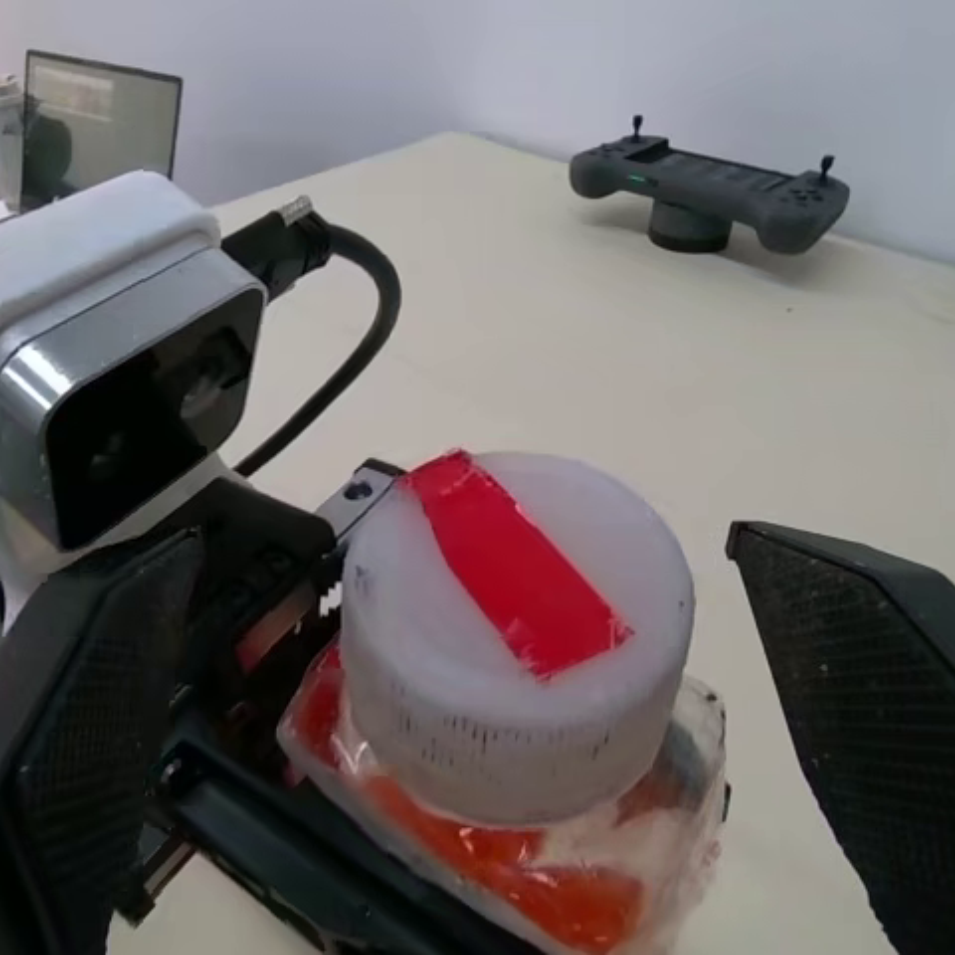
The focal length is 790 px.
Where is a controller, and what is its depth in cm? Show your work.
Pixel: (705, 193)
Endpoints: (569, 165), (836, 220)
Span in pixels = sqrt((836 - 569)**2 + (220 - 165)**2) = 273 px
Real span ~ 21.7 cm
Depth = focal length * real span / span in pixels = 790 * 21.7 / 273 = 62.8 cm
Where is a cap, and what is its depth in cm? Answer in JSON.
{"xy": [518, 625], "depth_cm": 9.4}
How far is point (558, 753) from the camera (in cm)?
9.0
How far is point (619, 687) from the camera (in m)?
0.090
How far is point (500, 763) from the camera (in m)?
0.092
